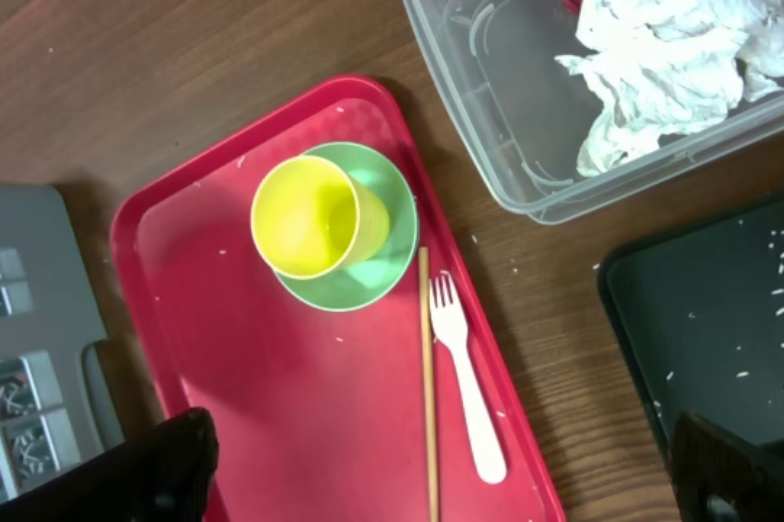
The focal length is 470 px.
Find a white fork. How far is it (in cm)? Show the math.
Position in the image: (450, 326)
Edge pixels: (435, 278), (498, 482)
Size in the image = √((498 - 435)² + (482 - 278)²) = 214 px
Physical size ≈ 15.9 cm
Distance = focal length · physical size / size in the image = 470 · 15.9 / 214 = 34.9 cm
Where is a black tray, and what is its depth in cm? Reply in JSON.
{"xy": [688, 282], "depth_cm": 32.0}
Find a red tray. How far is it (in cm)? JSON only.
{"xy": [311, 398], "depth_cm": 39.2}
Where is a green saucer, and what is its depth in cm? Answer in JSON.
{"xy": [344, 290], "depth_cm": 33.9}
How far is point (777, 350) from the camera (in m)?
0.307
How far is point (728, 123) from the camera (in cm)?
25.0
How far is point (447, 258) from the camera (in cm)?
35.9
